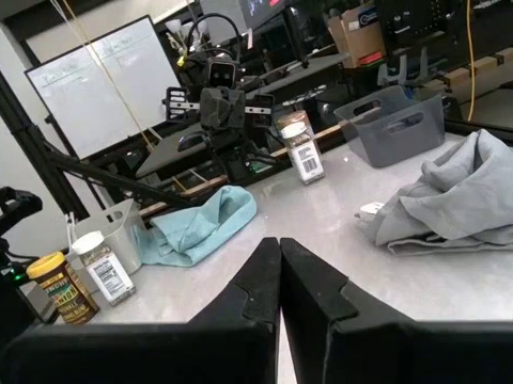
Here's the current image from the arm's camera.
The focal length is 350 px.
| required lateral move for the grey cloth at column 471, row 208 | right |
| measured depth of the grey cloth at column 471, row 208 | 0.298 meters |
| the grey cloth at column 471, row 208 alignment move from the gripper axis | right 0.182 meters, down 0.062 meters |
